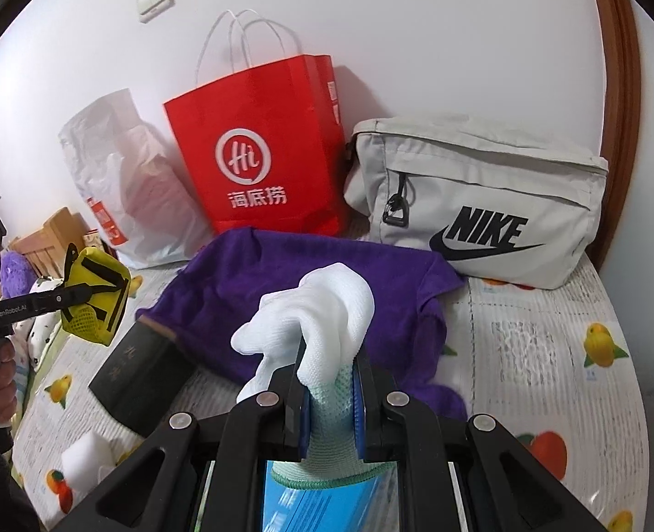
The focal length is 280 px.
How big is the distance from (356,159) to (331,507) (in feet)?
1.290

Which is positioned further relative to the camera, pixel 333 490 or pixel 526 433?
pixel 526 433

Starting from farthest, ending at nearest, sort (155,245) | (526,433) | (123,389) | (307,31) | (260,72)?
(155,245)
(307,31)
(260,72)
(123,389)
(526,433)

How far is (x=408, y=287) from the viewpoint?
1.053 ft

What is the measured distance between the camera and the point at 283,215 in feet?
1.335

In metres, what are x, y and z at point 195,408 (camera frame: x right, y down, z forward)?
(-0.143, 0.152, 0.252)

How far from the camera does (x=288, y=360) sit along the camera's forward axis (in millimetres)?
112

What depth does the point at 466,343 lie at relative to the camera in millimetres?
260

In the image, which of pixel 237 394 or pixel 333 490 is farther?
pixel 237 394

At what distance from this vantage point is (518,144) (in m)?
0.246

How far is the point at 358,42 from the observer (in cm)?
32.2

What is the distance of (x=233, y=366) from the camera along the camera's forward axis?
9.78 inches

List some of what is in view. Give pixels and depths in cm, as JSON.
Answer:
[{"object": "dark book", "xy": [142, 378], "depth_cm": 22.3}, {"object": "white glove", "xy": [321, 322], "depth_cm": 9.9}, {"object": "red paper bag", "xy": [262, 153], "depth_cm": 34.8}, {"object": "grey Nike pouch", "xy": [478, 199], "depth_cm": 27.0}, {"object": "fruit-printed bench", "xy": [556, 354], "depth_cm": 21.8}]

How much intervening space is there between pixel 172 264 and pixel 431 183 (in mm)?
454

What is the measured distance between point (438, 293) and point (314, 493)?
0.219 m

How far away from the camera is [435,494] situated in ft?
0.131

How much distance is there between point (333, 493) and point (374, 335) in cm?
17.6

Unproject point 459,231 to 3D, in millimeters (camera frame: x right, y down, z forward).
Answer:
(148, -39, 291)
